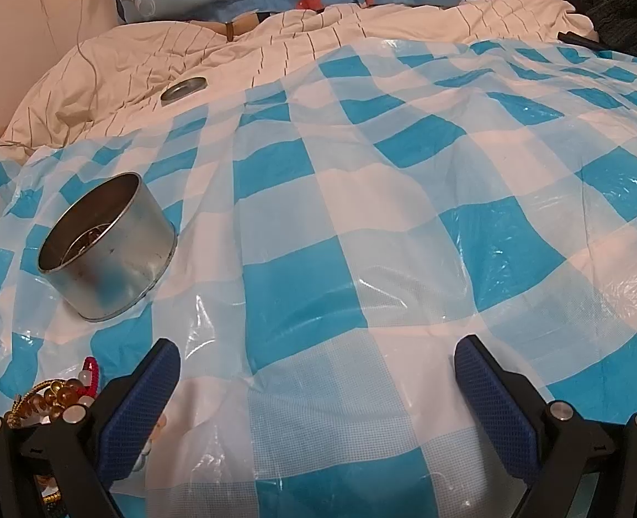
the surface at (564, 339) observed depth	10.3 cm
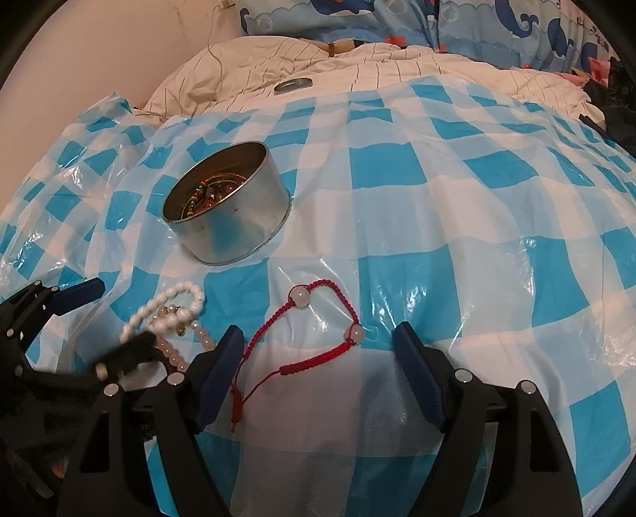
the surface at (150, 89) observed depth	55.3 cm
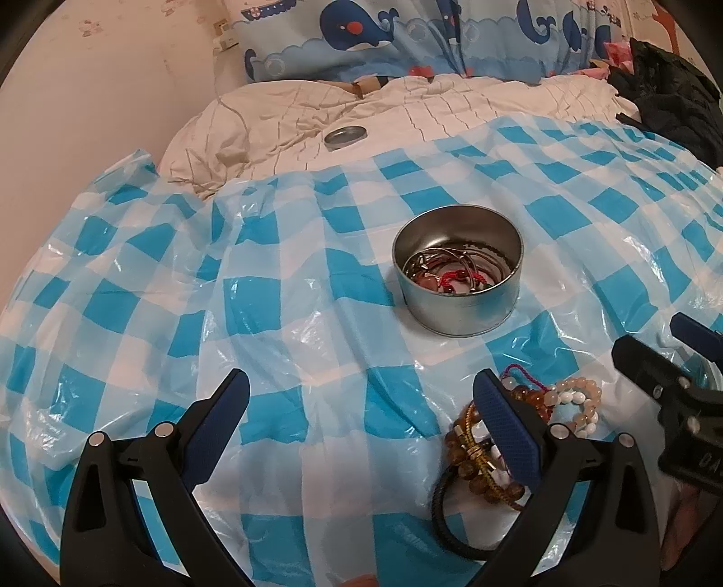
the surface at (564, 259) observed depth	17.7 cm
